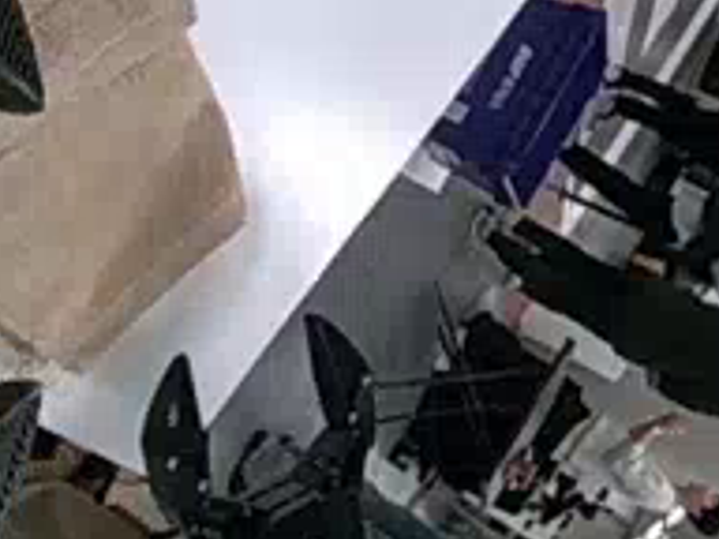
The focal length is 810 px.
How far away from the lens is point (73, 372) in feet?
1.413

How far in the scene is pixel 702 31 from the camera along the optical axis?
20.852ft

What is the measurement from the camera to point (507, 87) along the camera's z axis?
2.167 m

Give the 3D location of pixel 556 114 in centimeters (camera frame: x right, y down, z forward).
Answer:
(52.9, -42.1, 219.6)

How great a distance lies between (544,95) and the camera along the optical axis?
2130 mm

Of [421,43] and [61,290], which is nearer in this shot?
[61,290]

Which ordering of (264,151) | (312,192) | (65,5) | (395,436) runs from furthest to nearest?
(395,436) → (312,192) → (264,151) → (65,5)

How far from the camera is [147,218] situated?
1.418 ft

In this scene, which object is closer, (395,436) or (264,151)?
(264,151)

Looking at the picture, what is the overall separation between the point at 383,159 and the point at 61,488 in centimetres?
135.2

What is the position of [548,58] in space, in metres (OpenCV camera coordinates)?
(0.504, -0.568, 2.171)

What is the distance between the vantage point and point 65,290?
0.409 metres

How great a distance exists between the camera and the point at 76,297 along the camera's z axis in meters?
0.418

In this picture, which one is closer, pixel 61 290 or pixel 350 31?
pixel 61 290

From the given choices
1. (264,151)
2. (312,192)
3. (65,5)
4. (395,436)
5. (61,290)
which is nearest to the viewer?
(65,5)

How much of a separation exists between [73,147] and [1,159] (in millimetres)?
37

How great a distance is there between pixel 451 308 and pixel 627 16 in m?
1.913

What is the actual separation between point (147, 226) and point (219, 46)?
4.12 inches

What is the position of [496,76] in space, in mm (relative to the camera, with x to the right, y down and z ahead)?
(368, -523, 2193)

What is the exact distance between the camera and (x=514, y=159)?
2.082 m

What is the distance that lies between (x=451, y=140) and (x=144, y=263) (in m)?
1.770

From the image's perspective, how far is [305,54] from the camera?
50.6 centimetres

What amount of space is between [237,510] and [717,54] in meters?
7.586
